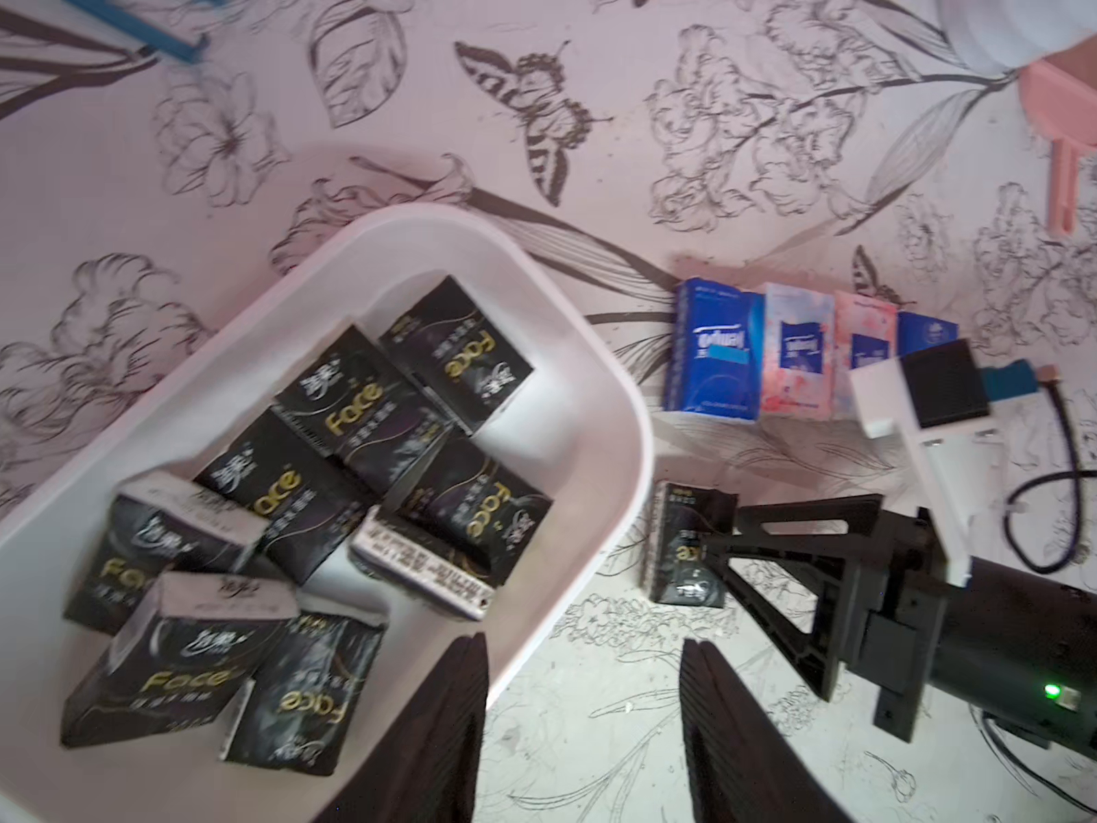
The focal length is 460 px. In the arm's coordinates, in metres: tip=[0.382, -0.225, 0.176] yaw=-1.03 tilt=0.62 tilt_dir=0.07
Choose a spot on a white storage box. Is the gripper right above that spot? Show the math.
White storage box: pixel (570, 435)
Spot straight below the gripper: (501, 538)
Gap right in the image: about 0.041 m
Gap up in the image: about 0.047 m
Image right, in the arm's axes = (cos(yaw), sin(yaw)) = (cos(-1.03), sin(-1.03)) = (0.515, -0.857)
Image up, in the arm's axes = (-sin(yaw), cos(yaw)) = (0.857, 0.515)
Move = gap right * image right + gap up * image up = 0.041 * (0.515, -0.857) + 0.047 * (0.857, 0.515) = (0.061, -0.011) m
Goal = tip + move = (0.382, -0.225) + (0.061, -0.011) = (0.443, -0.236) m
Distance to move = sqrt(0.061^2 + (-0.011)^2) = 0.062 m
Lined up (within 0.02 m)? 0.062 >= 0.02, so no
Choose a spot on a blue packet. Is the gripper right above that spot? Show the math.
Blue packet: pixel (720, 313)
Spot straight below the gripper: (501, 538)
Gap right in the image: about 0.121 m
Gap up in the image: about 0.112 m
Image right, in the arm's axes = (cos(yaw), sin(yaw)) = (cos(-1.03), sin(-1.03)) = (0.515, -0.857)
Image up, in the arm's axes = (-sin(yaw), cos(yaw)) = (0.857, 0.515)
Move = gap right * image right + gap up * image up = 0.121 * (0.515, -0.857) + 0.112 * (0.857, 0.515) = (0.158, -0.046) m
Goal = tip + move = (0.382, -0.225) + (0.158, -0.046) = (0.540, -0.271) m
Distance to move = sqrt(0.158^2 + (-0.046)^2) = 0.165 m
Lined up (within 0.02 m)? 0.165 >= 0.02, so no
